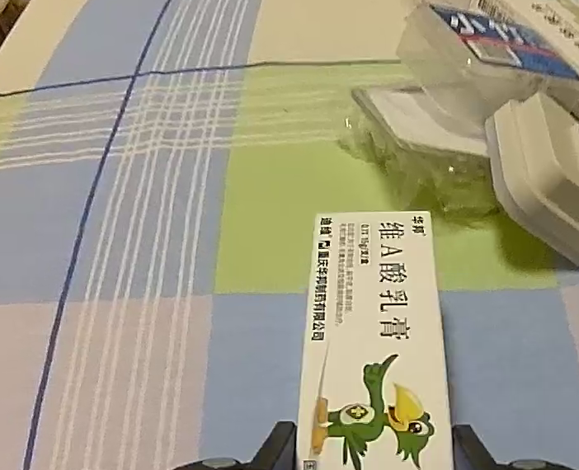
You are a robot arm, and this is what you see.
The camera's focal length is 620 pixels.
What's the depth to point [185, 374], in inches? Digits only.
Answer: 9.3
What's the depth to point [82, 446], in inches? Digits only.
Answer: 8.6
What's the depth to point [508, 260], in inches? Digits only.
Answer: 10.0
